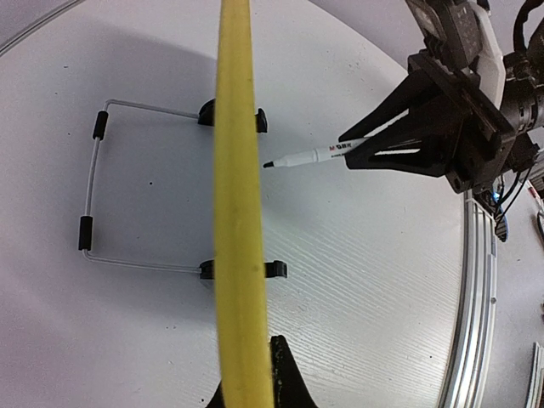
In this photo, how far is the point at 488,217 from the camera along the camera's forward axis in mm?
436

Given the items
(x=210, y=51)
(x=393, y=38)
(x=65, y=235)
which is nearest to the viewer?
(x=65, y=235)

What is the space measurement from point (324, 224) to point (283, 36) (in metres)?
0.31

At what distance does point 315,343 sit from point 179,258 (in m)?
0.15

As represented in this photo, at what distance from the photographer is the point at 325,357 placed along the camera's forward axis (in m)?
0.24

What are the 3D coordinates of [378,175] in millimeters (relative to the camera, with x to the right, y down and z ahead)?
(150, -31, 361)

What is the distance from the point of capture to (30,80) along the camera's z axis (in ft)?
0.75

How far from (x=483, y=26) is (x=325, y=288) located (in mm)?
250

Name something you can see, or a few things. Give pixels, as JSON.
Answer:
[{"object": "wire stand", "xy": [89, 190]}]

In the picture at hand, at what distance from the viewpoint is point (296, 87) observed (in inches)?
14.44

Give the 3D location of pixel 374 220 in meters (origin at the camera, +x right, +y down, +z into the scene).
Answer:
(0.131, 0.026, 0.328)

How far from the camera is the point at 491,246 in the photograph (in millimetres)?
407

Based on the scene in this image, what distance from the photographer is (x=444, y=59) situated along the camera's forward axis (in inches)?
4.99

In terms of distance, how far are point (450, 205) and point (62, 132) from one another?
54.0 cm

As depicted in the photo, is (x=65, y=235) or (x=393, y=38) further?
(x=393, y=38)

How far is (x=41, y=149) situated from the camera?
213 mm

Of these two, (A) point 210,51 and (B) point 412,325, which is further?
(A) point 210,51

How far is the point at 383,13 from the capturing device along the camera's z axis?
48.9 cm
